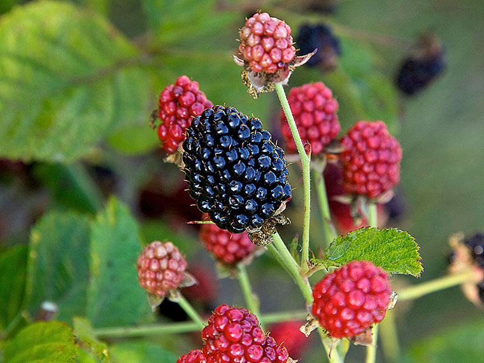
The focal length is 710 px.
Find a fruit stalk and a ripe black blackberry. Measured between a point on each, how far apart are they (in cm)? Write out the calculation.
Fruit stalk: pixel (305, 173), depth: about 13.5 cm
Ripe black blackberry: pixel (235, 169), depth: about 13.1 cm
Gap in the image plane: about 1.3 cm
Depth gap = 13.5 - 13.1 = 0.4 cm
Total distance = sqrt(gap in the image plane^2 + depth gap^2) = sqrt(1.3^2 + 0.4^2) = 1.4 cm
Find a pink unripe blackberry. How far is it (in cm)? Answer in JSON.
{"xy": [351, 299], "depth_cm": 13.0}
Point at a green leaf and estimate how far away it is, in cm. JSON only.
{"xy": [114, 269], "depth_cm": 18.5}
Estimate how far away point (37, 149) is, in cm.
20.6
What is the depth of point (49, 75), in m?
0.214
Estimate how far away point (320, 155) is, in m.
0.167
